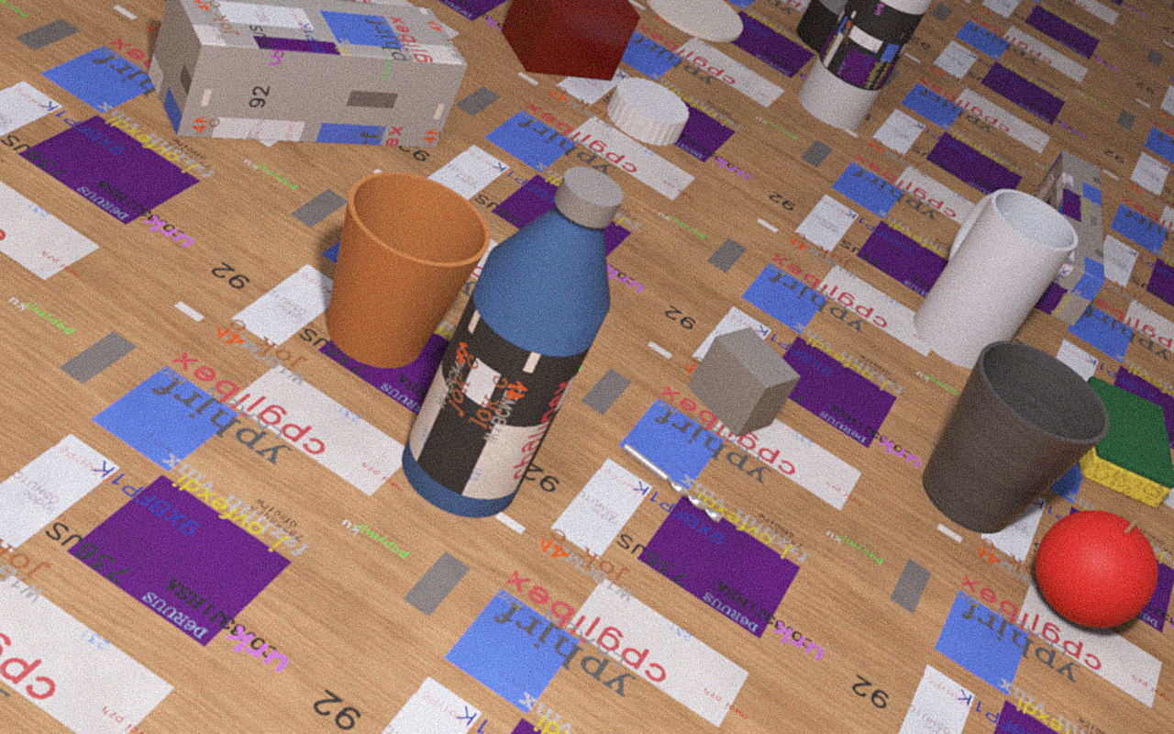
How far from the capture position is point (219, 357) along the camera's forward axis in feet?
2.923

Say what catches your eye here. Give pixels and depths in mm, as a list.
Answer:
- cap (647, 111): 1239 mm

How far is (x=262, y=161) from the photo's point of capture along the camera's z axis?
1041mm

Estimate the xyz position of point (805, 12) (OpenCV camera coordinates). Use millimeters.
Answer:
(198, -321, 1495)

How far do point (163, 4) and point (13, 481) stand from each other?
0.470 m

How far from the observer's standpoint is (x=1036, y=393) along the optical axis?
104.6 cm

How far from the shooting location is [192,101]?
1.011 meters

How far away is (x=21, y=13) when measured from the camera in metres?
1.061

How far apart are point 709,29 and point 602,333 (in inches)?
18.95

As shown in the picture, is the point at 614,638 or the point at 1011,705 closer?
the point at 614,638

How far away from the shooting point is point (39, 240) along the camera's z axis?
0.906 m

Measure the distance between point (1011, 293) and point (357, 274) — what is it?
480 millimetres

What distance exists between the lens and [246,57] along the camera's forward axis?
3.299ft

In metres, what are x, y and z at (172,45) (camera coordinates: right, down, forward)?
(-0.257, -0.199, 1.025)

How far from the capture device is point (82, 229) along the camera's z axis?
0.926 m

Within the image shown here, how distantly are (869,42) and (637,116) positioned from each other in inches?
9.10

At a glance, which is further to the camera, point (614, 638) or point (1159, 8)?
point (1159, 8)

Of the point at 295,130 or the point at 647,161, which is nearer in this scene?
the point at 295,130
